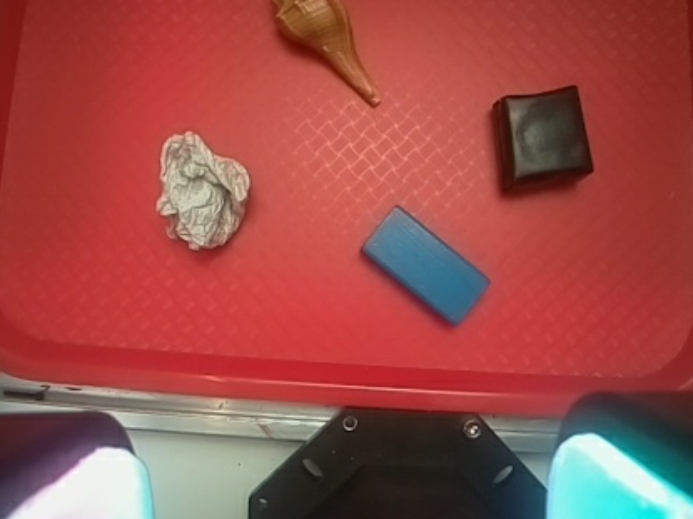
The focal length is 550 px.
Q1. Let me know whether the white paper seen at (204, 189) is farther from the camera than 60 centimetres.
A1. no

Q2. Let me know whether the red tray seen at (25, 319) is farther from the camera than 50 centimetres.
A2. no

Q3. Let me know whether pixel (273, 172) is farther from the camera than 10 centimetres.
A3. yes

